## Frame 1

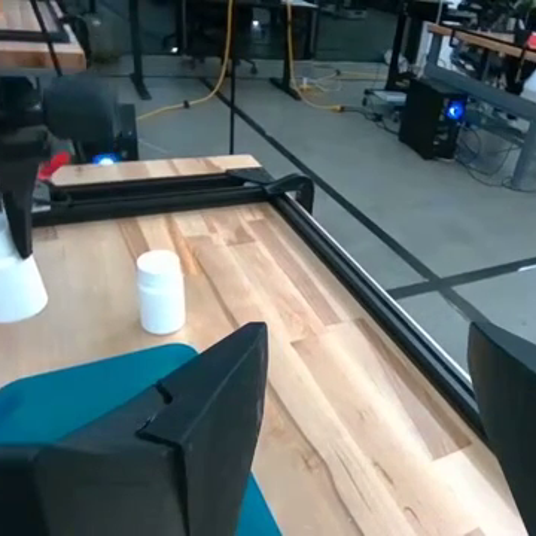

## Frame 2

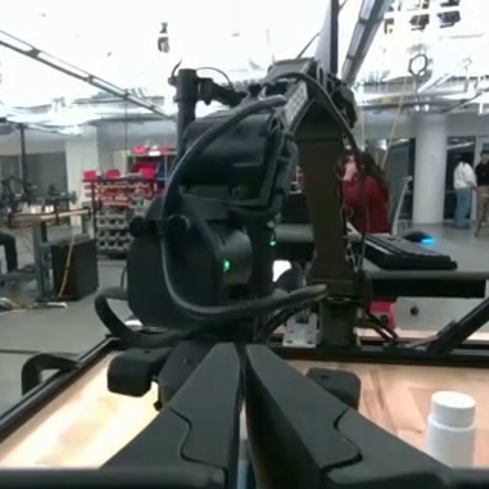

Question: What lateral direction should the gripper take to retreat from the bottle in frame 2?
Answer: left

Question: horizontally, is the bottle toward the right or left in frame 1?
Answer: left

